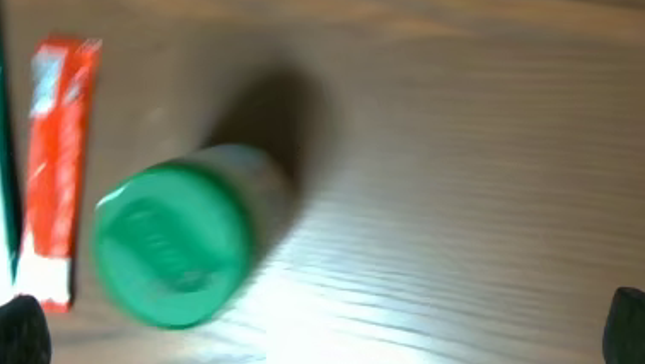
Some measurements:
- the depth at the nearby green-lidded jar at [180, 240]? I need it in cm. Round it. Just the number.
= 22
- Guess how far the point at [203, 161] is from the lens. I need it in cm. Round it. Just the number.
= 24
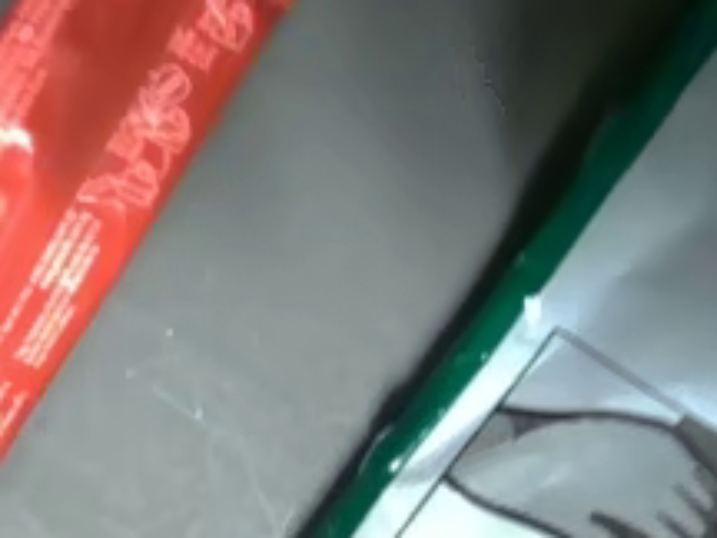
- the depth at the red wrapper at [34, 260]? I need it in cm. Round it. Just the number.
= 14
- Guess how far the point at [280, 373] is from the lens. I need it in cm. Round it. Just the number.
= 14
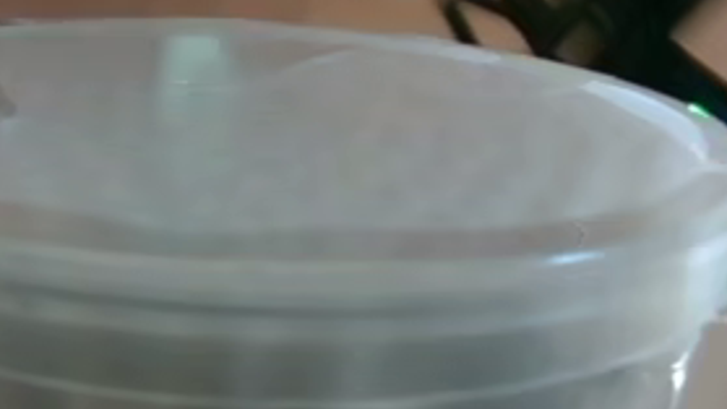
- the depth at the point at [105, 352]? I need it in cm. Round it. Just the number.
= 5
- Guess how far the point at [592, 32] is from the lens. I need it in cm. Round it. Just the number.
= 37
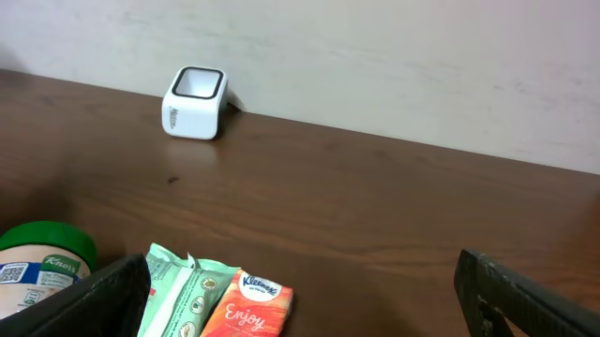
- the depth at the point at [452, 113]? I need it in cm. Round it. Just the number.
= 55
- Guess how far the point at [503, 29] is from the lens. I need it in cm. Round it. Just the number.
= 48
